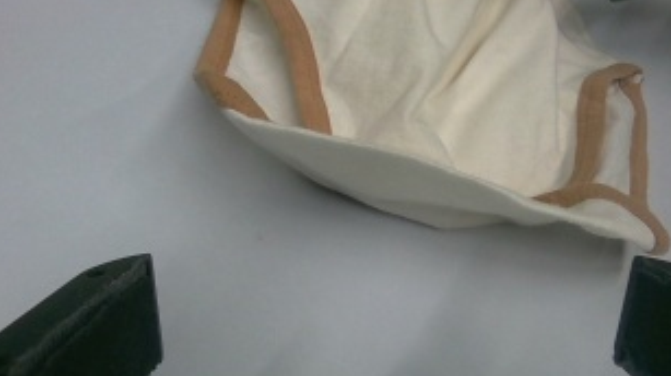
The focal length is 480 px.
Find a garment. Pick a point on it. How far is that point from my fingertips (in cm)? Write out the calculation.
Where the fingertips would meet: pixel (385, 272), depth ≈ 11.4 cm
Garment: pixel (429, 99), depth ≈ 20.9 cm
Forward = object depth − fingertip depth = 20.9 − 11.4 = 9.5 cm
Right of the fingertips ≈ 2.7 cm
Down from the fingertips ≈ -7.0 cm
Straight-line distance = √(forward² + right² + down²) = √(9.5² + 2.7² + (-7.0)²) = 12.1 cm
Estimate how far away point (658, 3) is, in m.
0.327
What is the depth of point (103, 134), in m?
0.172
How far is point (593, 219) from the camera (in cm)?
17.1
